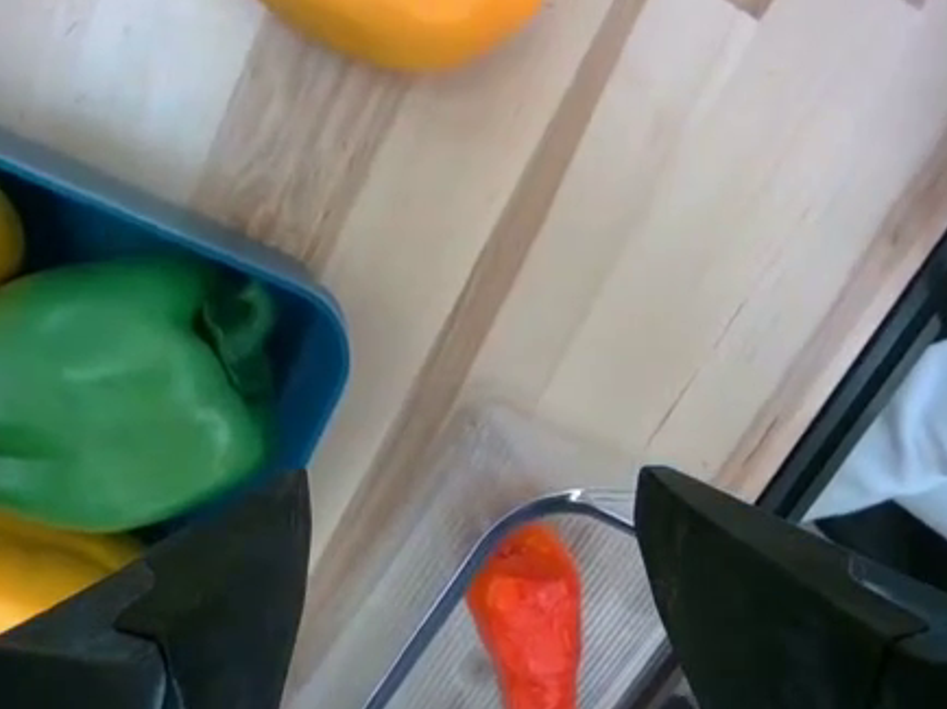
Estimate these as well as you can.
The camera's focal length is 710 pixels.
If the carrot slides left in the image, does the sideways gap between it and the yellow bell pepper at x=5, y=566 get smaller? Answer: Yes
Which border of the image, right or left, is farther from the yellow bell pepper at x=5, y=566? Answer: Right
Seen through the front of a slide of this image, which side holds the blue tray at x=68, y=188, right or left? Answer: Left
